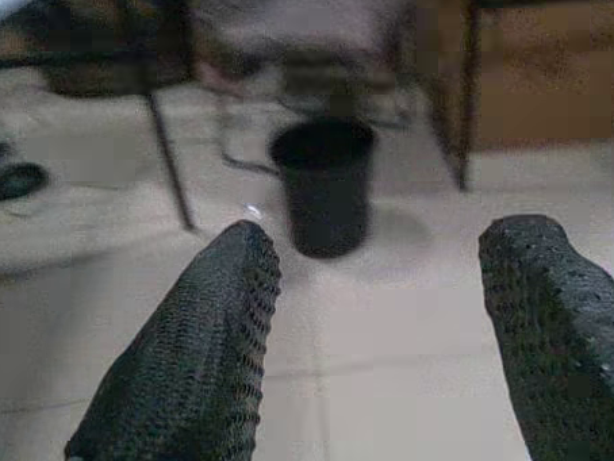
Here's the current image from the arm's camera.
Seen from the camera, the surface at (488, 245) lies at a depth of 99 millimeters.
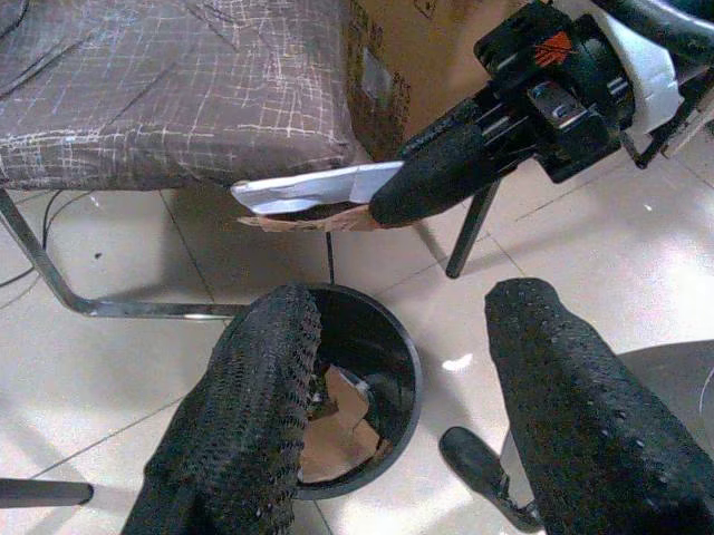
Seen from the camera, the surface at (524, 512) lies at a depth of 590 millimeters.
